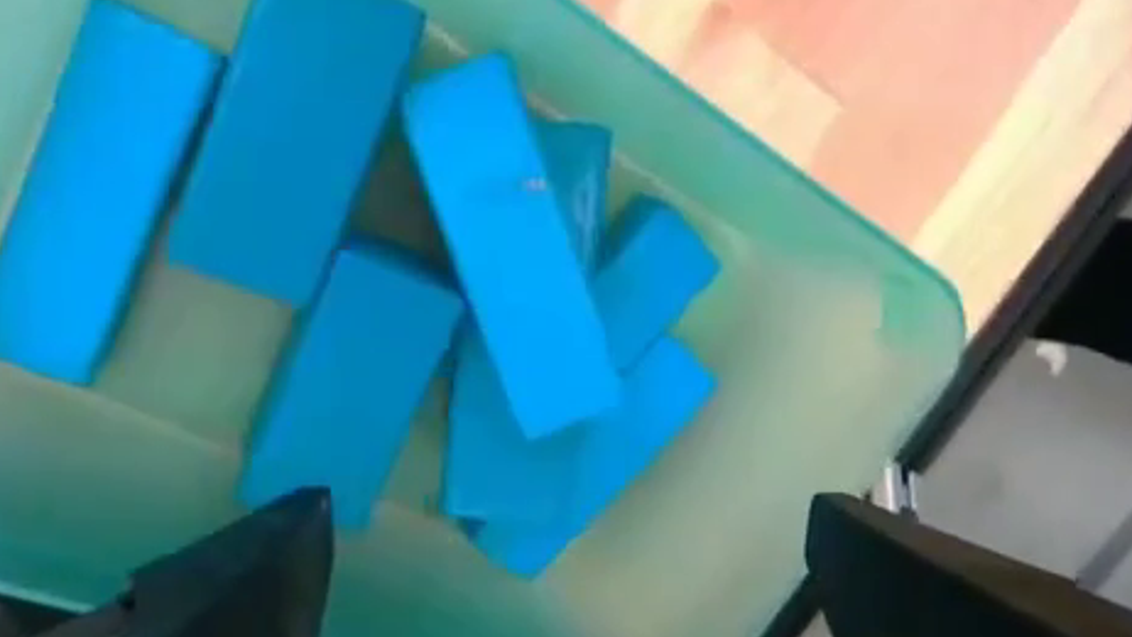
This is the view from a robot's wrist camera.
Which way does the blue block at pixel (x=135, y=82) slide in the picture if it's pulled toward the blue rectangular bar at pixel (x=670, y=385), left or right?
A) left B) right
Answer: B
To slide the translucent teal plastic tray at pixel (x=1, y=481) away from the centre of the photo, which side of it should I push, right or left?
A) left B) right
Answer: B
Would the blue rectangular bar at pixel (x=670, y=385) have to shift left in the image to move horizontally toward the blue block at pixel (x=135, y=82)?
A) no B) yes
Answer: B
